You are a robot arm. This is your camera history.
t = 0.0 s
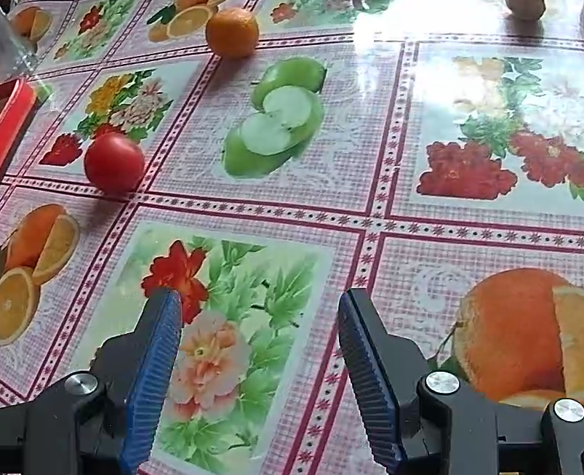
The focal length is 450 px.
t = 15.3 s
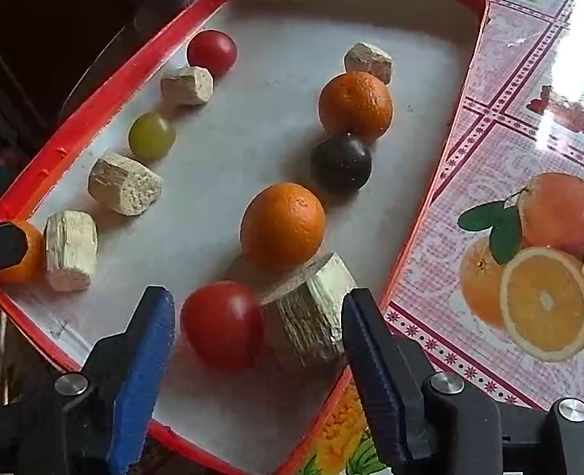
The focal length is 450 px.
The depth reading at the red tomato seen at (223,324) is 152 mm.
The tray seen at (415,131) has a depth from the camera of 218 mm.
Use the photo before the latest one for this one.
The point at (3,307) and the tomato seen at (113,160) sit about 105 mm from each other.
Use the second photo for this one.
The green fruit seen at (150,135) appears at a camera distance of 232 mm.
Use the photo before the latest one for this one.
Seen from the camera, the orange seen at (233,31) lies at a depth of 244 mm.
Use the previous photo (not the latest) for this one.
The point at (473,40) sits 213 mm from the camera.
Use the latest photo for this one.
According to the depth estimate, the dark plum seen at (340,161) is 192 mm from the camera.
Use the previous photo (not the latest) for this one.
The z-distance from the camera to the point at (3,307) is 208 mm.
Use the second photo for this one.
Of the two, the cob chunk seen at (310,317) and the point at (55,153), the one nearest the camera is the cob chunk seen at (310,317).
